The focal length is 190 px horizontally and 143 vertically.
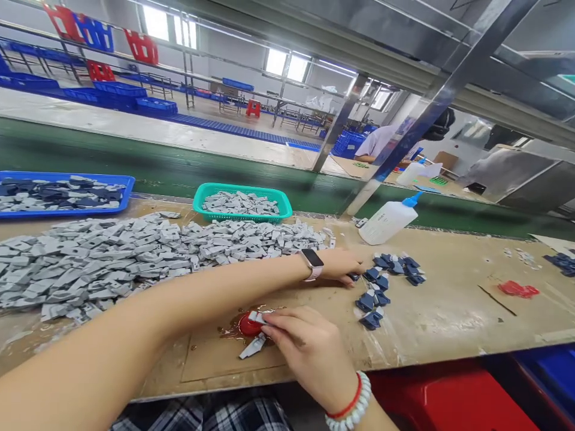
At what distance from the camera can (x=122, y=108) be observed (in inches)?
119.82

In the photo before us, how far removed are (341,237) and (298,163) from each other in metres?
0.583

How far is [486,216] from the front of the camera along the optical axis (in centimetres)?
150.4

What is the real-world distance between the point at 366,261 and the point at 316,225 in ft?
0.562

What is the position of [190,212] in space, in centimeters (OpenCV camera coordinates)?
(-22.4, -0.9, 45.6)

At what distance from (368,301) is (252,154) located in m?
0.842

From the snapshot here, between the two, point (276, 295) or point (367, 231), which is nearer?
point (276, 295)

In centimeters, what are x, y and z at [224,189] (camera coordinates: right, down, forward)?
(-16.3, -9.0, 50.9)

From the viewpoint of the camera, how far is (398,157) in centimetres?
40.9

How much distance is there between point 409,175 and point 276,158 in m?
0.759

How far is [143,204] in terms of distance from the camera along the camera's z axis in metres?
0.448

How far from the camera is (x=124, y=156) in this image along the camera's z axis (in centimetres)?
67.0

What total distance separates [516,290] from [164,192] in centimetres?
98.6

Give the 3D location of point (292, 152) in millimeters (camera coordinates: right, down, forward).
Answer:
(29, -473, 1095)

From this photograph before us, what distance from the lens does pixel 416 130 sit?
36.3 cm

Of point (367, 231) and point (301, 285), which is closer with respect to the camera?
point (301, 285)

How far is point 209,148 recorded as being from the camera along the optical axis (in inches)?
32.35

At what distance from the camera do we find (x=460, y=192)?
1.337 metres

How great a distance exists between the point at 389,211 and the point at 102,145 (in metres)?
0.942

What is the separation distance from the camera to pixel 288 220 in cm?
50.7
